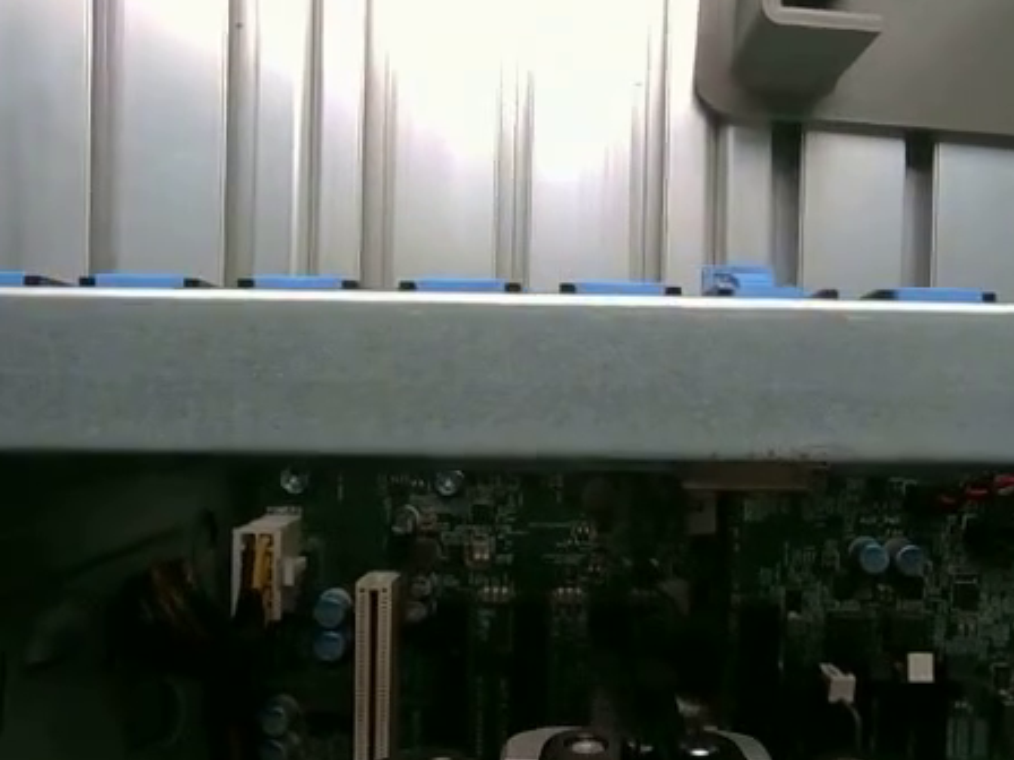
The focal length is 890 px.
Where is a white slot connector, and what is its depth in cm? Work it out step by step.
Position in the image: (268, 559)
Endpoints: (231, 567), (304, 567)
Size in pixels = 304 − 231 = 73 px
Actual size ≈ 1.8 cm
Depth = focal length × actual size ÷ size in pixels = 890 × 1.8 ÷ 73 = 21.9 cm
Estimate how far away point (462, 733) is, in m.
0.242
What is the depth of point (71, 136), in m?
0.255
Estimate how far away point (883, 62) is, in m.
0.254
